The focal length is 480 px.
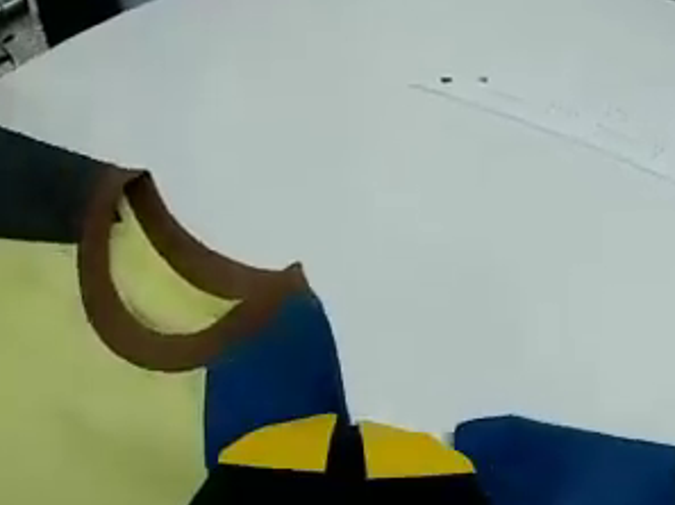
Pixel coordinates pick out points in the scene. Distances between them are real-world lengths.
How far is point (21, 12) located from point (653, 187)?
14.179 feet

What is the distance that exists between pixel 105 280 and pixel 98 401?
6.3cm

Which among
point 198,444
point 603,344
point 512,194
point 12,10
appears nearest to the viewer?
point 198,444

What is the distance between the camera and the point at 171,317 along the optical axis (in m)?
0.19

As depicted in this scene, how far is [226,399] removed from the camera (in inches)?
5.91

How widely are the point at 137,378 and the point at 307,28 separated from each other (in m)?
0.42

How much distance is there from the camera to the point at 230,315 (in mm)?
180

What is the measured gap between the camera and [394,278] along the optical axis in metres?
0.24

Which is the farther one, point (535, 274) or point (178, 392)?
point (535, 274)

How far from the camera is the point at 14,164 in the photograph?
228 millimetres

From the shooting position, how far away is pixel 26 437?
167 mm

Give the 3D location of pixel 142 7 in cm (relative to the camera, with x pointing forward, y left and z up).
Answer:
(57.4, 28.0, 34.0)

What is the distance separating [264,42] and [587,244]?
1.187ft

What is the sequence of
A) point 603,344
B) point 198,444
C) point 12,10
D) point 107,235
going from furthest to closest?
point 12,10 > point 107,235 > point 603,344 > point 198,444

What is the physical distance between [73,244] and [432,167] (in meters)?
0.22

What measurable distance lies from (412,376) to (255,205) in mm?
138

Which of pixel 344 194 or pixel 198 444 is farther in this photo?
pixel 344 194

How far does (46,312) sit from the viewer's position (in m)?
0.20

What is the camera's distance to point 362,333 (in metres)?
0.22

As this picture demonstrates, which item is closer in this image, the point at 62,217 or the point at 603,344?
the point at 603,344

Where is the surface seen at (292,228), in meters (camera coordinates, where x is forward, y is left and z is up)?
(0.267, 0.025, 0.013)

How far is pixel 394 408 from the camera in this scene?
0.635ft

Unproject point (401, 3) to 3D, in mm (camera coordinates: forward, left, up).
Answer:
(520, -78, 299)
